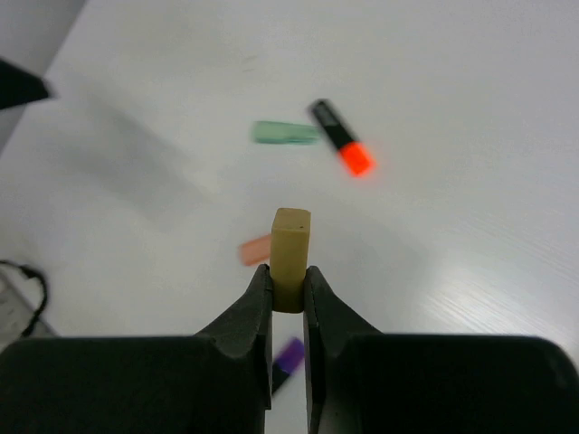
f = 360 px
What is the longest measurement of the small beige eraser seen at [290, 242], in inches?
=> Probably 1.5 inches.
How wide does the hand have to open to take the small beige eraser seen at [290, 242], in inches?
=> Roughly 0.5 inches.
